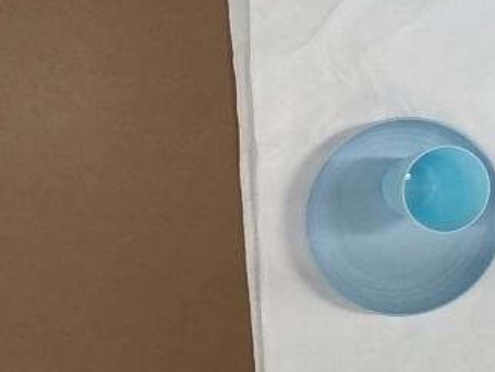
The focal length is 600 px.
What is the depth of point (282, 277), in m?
0.619
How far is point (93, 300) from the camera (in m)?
0.632
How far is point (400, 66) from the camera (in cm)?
58.7
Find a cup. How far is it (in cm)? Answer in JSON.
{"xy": [438, 185], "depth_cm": 57.4}
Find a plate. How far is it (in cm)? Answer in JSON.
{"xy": [394, 268], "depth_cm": 60.6}
